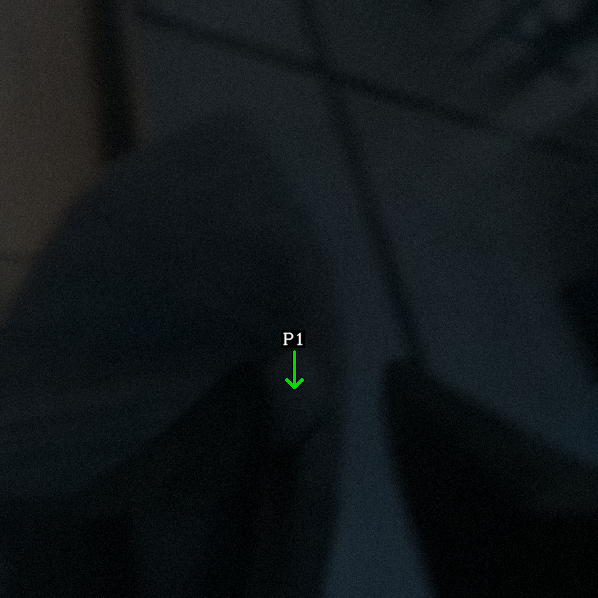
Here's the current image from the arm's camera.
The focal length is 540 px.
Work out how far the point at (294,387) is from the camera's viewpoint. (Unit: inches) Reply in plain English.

The photo places the point at (294,387) at a depth of 3.4 inches.

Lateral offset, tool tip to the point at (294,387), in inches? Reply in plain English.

The arm's lateral step to align the jaws with the point at (294,387) is 0.2 inches to the left.

